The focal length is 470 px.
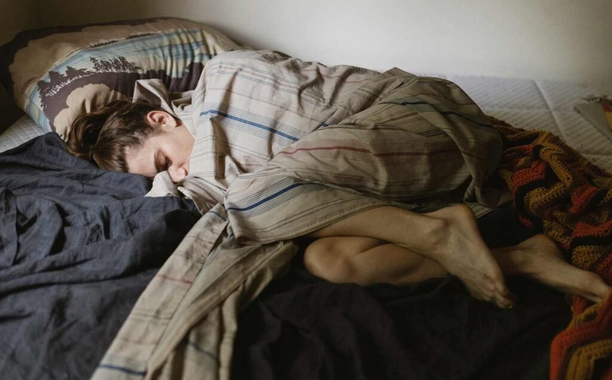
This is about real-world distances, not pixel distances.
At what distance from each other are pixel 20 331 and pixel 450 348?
0.68m

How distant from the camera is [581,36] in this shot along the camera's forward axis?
1.63m

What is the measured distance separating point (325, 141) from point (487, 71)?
3.41 ft

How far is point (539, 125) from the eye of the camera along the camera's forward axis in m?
1.36

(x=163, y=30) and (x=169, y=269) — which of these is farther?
(x=163, y=30)

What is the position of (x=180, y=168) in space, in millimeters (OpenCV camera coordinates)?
(-325, -56, 1216)

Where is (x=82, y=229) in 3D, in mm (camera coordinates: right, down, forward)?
(-456, 80, 960)

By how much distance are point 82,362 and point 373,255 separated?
500 mm

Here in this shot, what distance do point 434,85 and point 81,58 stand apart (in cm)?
99

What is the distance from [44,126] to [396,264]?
3.55 feet

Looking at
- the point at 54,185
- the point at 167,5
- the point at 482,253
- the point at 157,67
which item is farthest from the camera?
the point at 167,5

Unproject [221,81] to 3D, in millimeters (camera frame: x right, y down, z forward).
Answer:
(-210, -269, 1168)

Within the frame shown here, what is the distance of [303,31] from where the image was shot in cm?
172

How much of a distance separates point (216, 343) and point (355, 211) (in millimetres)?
351

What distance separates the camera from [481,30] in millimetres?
1642

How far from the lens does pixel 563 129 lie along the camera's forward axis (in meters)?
1.34

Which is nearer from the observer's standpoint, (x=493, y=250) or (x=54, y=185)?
(x=493, y=250)

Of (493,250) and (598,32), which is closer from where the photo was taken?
(493,250)

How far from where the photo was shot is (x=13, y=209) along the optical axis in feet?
3.31

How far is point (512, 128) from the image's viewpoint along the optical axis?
120 cm

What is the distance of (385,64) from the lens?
5.75 ft

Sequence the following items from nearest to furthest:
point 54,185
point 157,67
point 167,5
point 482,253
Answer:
point 482,253
point 54,185
point 157,67
point 167,5

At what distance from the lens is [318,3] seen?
1646mm
